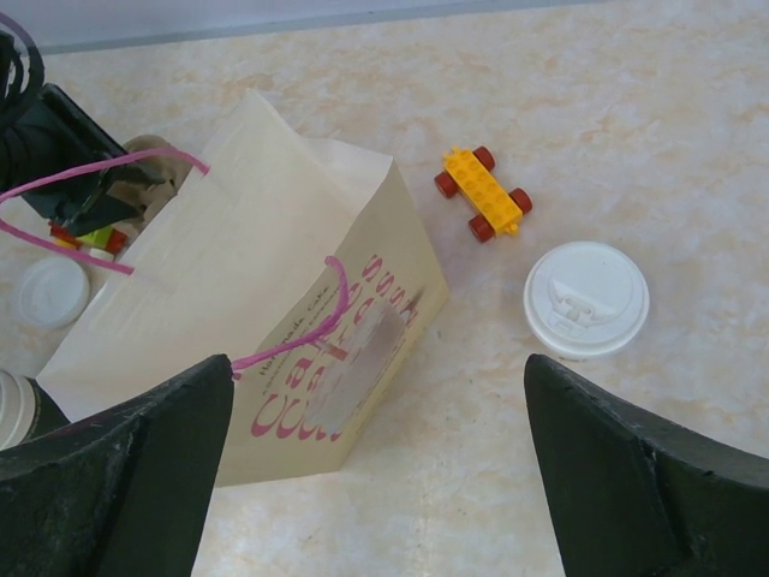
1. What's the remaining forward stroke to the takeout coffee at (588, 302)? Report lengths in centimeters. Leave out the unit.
15.9
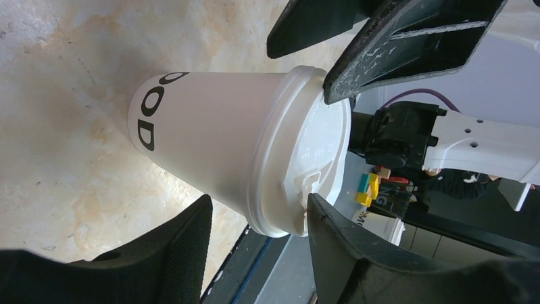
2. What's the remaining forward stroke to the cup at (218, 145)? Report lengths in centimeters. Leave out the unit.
1.0
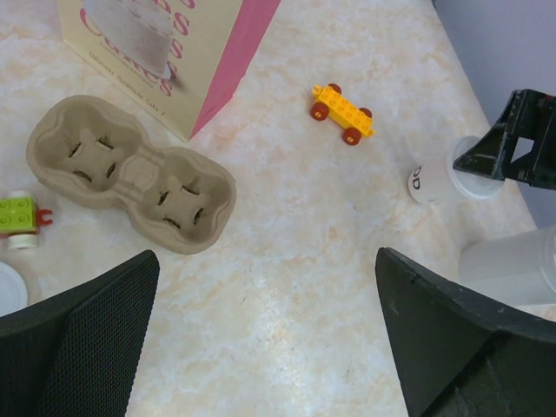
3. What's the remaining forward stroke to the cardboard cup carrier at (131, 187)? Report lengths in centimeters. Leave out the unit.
18.9
